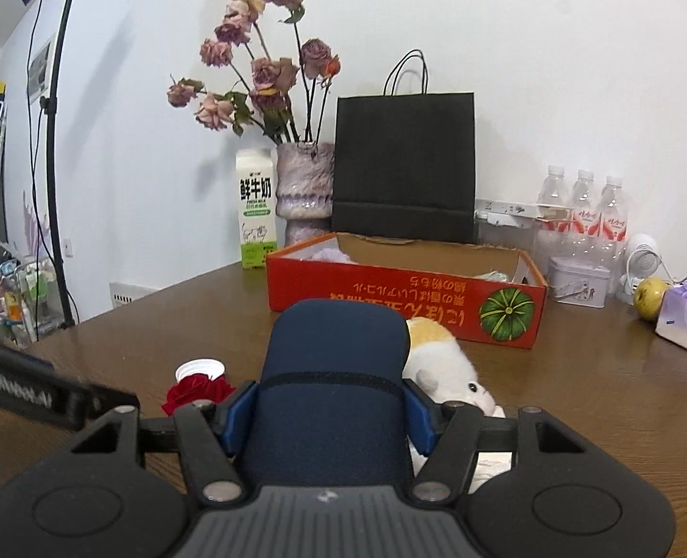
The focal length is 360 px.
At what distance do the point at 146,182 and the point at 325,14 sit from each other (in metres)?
0.717

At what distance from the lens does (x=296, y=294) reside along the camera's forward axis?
1.387 ft

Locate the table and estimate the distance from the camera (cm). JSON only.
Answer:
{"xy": [591, 389], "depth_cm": 25.5}

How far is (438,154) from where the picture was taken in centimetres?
53.9

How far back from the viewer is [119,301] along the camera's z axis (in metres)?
1.147

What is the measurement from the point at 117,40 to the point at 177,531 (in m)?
1.489

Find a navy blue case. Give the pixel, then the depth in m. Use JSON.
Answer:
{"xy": [334, 379], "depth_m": 0.122}

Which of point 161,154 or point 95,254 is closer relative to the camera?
point 161,154

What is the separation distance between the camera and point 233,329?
0.386m

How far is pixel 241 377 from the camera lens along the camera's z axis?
286mm

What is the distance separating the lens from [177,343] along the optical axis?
13.56 inches

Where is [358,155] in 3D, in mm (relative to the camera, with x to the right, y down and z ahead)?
(27, -215, 597)

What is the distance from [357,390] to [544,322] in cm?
39.2

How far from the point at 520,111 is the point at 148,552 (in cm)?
73.4

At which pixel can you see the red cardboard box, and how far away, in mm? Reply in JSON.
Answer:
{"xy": [405, 288], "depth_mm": 370}

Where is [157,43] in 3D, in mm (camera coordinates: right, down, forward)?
(-573, -761, 831)

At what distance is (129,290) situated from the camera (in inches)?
43.48

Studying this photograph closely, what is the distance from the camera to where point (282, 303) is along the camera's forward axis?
43.4cm

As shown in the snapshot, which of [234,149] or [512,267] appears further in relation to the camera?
[234,149]

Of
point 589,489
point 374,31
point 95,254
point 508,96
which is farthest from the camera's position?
point 95,254
